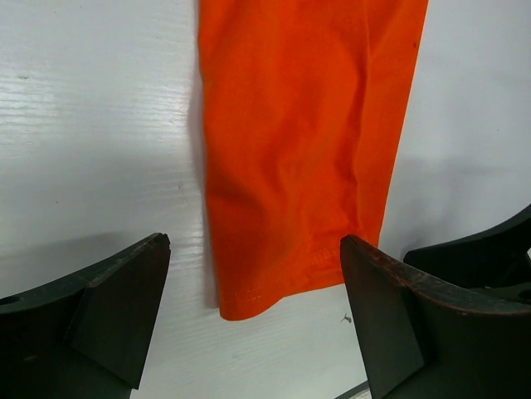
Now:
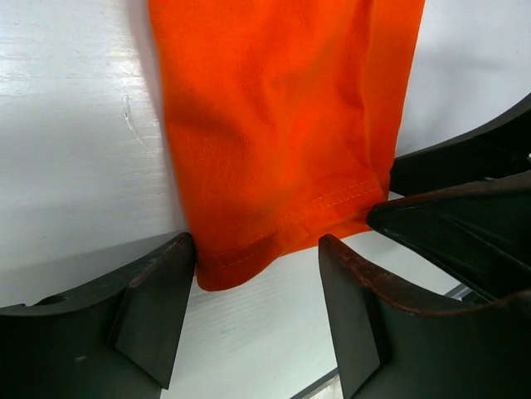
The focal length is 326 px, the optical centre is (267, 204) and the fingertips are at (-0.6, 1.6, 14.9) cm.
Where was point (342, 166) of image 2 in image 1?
[338, 227]
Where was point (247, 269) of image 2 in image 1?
[259, 305]
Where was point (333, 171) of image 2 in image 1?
[331, 231]
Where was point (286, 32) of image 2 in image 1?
[296, 131]
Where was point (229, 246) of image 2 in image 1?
[246, 286]
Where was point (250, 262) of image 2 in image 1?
[261, 299]
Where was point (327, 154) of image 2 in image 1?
[325, 217]
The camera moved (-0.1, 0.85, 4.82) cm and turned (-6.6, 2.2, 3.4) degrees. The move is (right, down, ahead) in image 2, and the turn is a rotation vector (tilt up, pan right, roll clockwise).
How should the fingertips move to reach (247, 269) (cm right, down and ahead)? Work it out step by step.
In image 1: (259, 305)
Lens distortion: small
Without the rotation = (259, 305) rotated by (6.6, -2.2, -3.4) degrees = (252, 266)
Shift in x = 252 − 247 = 5 px, too small to triangulate
Estimated depth ≈ 15.2 cm
Right of the camera = (x − centre x) × depth ÷ focal length = (247 − 267) × 15.2 ÷ 326 = -0.9 cm
Down from the camera = (y − centre y) × depth ÷ focal length = (269 − 204) × 15.2 ÷ 326 = 3.0 cm
From the fingertips = (right, down, depth) − fingertips = (-0.9, 3.0, 15.2) − (-0.6, 1.6, 14.9) = (-0.3, 1.4, 0.3) cm
Would the fingertips close on that exact spot? maybe
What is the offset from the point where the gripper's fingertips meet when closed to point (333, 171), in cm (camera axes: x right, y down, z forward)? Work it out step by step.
In image 1: (331, 231)
Lens distortion: small
Without the rotation = (331, 231) rotated by (6.6, -2.2, -3.4) degrees = (318, 190)
Shift in y = 190 − 171 = 19 px
Pixels from centre = 190 − 204 = -14 px
Depth = (focal length × move down − pixels from centre × move ahead) ÷ shift = (326 × 0.85 − (-14) × 4.82) ÷ 19 = (277.1 − (-67.48)) ÷ 19 = 344.58 ÷ 19 = 18.1 cm
Right of the camera = (x − centre x) × depth ÷ focal length = (333 − 267) × 18.1 ÷ 326 = 3.7 cm
Down from the camera = (y − centre y) × depth ÷ focal length = (171 − 204) × 18.1 ÷ 326 = -1.8 cm
From the fingertips = (right, down, depth) − fingertips = (3.7, -1.8, 18.1) − (-0.6, 1.6, 14.9) = (4.3, -3.4, 3.2) cm
Would the fingertips close on that exact spot? no
